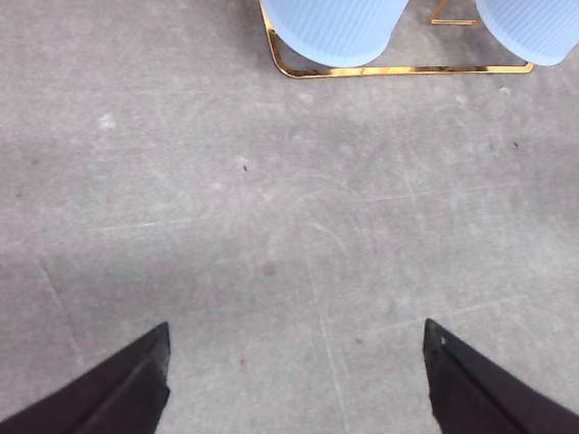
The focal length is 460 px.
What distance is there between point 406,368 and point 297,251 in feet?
0.311

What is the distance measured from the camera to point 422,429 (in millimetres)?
264

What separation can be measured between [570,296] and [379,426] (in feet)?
0.582

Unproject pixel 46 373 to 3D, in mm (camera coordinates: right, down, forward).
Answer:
(-113, 73, 218)

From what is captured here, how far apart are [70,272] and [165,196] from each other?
0.204 ft

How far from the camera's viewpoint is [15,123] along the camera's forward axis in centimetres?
25.0

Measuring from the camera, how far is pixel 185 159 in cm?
27.3

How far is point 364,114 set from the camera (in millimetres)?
325

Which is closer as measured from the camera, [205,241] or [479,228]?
[205,241]

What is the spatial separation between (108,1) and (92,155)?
105 mm

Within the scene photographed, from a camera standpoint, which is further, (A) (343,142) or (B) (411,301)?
(A) (343,142)

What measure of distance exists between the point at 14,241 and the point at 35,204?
0.068ft

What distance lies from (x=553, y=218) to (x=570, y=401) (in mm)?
131

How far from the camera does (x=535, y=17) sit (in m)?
0.297

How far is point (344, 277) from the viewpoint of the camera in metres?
0.280

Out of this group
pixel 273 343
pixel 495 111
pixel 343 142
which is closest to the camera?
pixel 273 343

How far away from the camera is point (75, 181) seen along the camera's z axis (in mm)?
250

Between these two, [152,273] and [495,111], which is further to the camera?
[495,111]

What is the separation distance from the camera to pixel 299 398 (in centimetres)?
24.9

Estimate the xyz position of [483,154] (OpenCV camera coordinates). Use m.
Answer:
(0.145, -0.047, 0.347)

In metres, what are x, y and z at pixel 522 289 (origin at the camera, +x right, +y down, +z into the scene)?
(0.161, 0.050, 0.318)

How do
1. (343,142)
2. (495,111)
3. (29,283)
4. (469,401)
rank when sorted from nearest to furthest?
(469,401), (29,283), (343,142), (495,111)

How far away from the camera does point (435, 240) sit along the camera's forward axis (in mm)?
309
